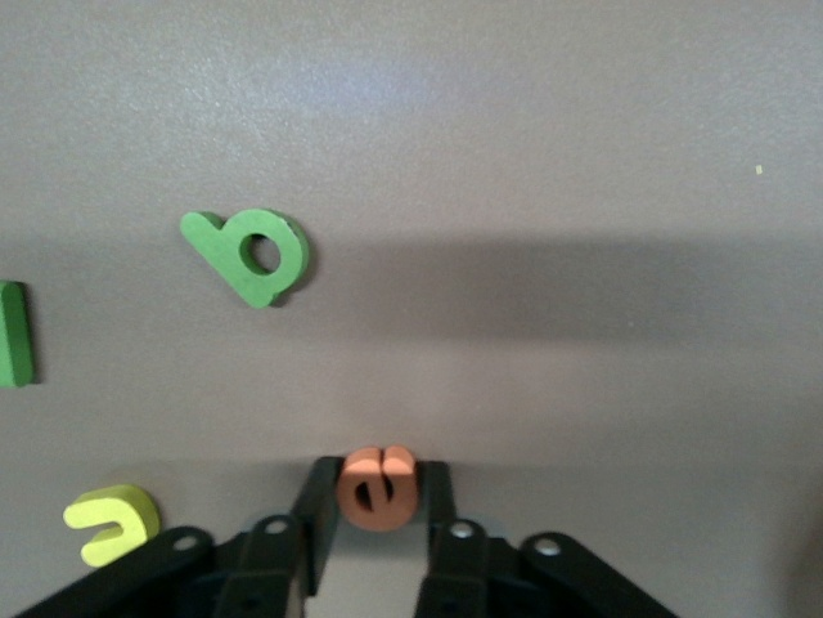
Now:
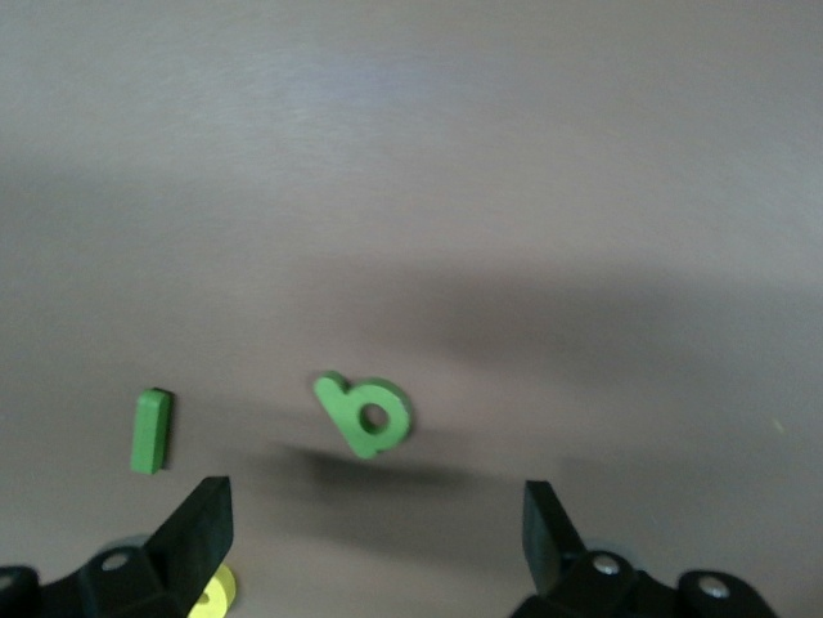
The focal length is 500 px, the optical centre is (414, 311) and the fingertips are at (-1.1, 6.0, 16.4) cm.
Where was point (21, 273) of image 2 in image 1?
out of view
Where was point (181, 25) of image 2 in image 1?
out of view
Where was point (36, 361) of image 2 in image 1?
out of view
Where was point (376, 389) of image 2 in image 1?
[257, 215]
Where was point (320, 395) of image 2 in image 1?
[190, 236]
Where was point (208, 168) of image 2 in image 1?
out of view
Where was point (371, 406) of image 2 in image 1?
[254, 238]
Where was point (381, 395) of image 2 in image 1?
[264, 223]
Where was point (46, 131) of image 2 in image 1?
out of view
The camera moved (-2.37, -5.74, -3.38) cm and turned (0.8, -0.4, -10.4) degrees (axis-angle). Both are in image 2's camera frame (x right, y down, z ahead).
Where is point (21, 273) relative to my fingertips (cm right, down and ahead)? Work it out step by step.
In image 1: out of view, so can't triangulate
Depth ≈ 17.6 cm
Right of the camera ≈ -14.1 cm
Down from the camera ≈ -1.3 cm
Offset = (right, down, depth) - fingertips = (-14.1, -1.3, 17.6) - (-1.1, 6.0, 16.4) = (-13.0, -7.3, 1.2) cm
Between the fingers? no
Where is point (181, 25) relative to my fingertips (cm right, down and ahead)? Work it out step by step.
In image 1: out of view, so can't triangulate
Depth ≈ 15.6 cm
Right of the camera ≈ -7.4 cm
Down from the camera ≈ -9.0 cm
Offset = (right, down, depth) - fingertips = (-7.4, -9.0, 15.6) - (-1.1, 6.0, 16.4) = (-6.3, -15.0, -0.8) cm
Between the fingers? no
